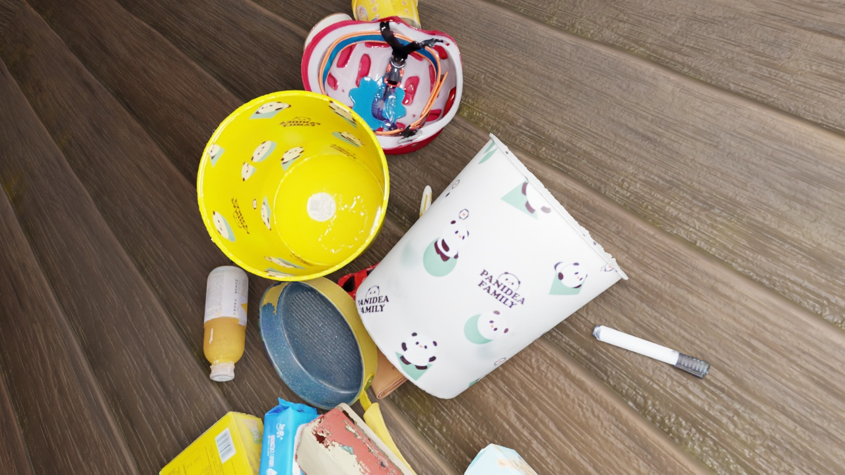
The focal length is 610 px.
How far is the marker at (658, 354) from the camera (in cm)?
69.4
